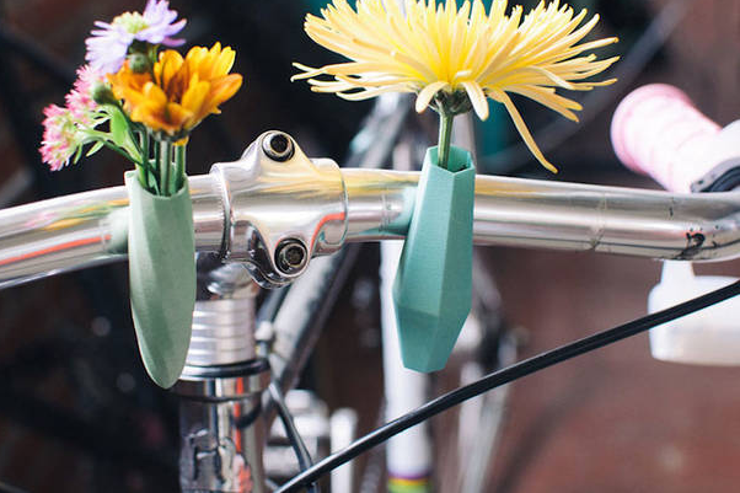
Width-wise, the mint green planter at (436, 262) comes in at 27 millimetres.
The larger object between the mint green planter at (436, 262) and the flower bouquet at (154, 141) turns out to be the flower bouquet.
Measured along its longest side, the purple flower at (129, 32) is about 34 millimetres.
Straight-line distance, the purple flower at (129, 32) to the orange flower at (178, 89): 25 millimetres.
